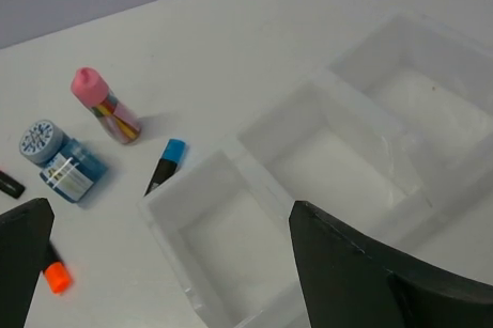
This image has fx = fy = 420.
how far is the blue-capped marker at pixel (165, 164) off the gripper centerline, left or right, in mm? Left 22 millimetres.
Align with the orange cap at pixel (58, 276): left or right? Left.
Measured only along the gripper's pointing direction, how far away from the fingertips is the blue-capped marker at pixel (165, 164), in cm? Around 26.4 centimetres.
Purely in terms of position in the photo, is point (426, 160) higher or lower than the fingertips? Higher.
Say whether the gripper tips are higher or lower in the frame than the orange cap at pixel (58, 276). Higher.
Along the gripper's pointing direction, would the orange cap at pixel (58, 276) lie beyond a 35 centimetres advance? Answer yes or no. No.
